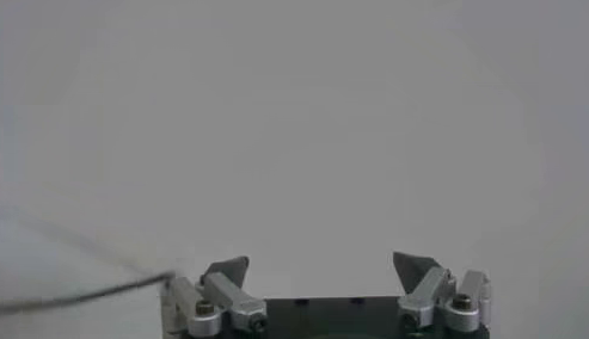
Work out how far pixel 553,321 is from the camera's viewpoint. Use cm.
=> 38.9 cm
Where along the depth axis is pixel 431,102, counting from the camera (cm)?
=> 37.6 cm
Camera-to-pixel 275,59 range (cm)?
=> 40.9 cm
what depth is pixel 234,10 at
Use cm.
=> 40.7 cm
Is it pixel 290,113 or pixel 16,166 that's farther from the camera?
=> pixel 16,166
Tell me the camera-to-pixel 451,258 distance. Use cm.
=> 40.5 cm
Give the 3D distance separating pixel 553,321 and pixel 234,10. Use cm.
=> 45.9 cm
